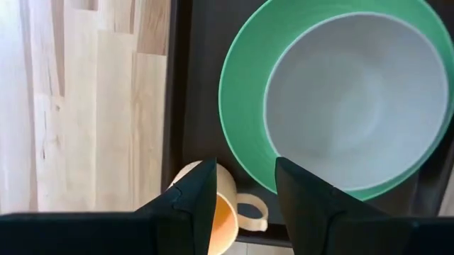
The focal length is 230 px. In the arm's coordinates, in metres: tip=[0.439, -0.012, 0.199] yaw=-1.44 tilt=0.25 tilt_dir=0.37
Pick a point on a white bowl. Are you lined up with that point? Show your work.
White bowl: at (357, 93)
Going straight down, the gripper lands at: (246, 131)
Offset right in the image ≈ 0.132 m
Offset up in the image ≈ 0.044 m
Image right, in the arm's axes = (cos(yaw), sin(yaw)) = (cos(-1.44), sin(-1.44)) = (0.130, -0.991)
Image up, in the arm's axes = (-sin(yaw), cos(yaw)) = (0.991, 0.130)
Move = offset right × image right + offset up × image up = 0.132 × (0.130, -0.991) + 0.044 × (0.991, 0.130) = (0.061, -0.125) m
New position = tip + move = (0.439, -0.012) + (0.061, -0.125) = (0.500, -0.137) m
Length of the move = √(0.061² + (-0.125)²) = 0.139 m
Lined up (within 0.02 m)? 0.139 ≥ 0.02, so no
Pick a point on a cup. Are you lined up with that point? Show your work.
Cup: at (229, 220)
Going straight down, the gripper lands at: (246, 131)
Offset right in the image ≈ -0.018 m
Offset up in the image ≈ -0.089 m
Image right, in the arm's axes = (cos(yaw), sin(yaw)) = (cos(-1.44), sin(-1.44)) = (0.130, -0.991)
Image up, in the arm's axes = (-sin(yaw), cos(yaw)) = (0.991, 0.130)
Move = offset right × image right + offset up × image up = -0.018 × (0.130, -0.991) + (-0.089) × (0.991, 0.130) = (-0.091, 0.006) m
New position = tip + move = (0.439, -0.012) + (-0.091, 0.006) = (0.348, -0.006) m
Length of the move = √((-0.091)² + 0.006²) = 0.091 m
Lined up (within 0.02 m)? 0.091 ≥ 0.02, so no
